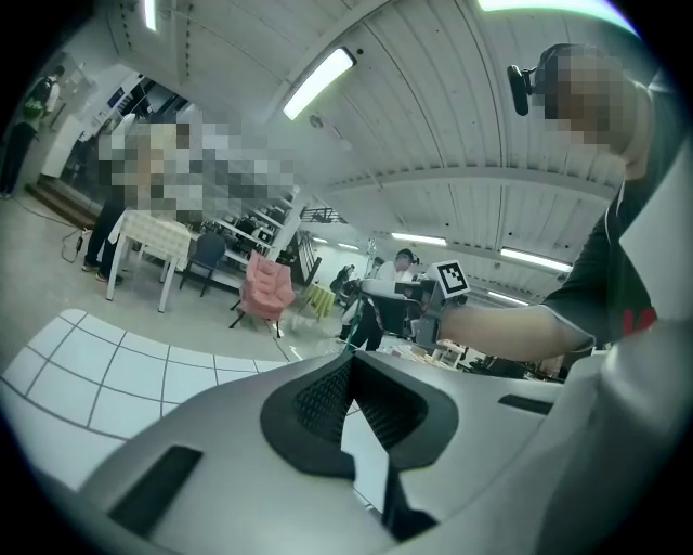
pixel (x=209, y=288) observed depth (cm) = 207
estimated 3D distance, pixel (x=209, y=288) to pixel (x=431, y=204) (cm) = 392
proximity winner pixel (x=350, y=242) vs pixel (x=431, y=204) = pixel (x=431, y=204)
farthest of pixel (x=229, y=292) and pixel (x=493, y=269) = pixel (x=493, y=269)
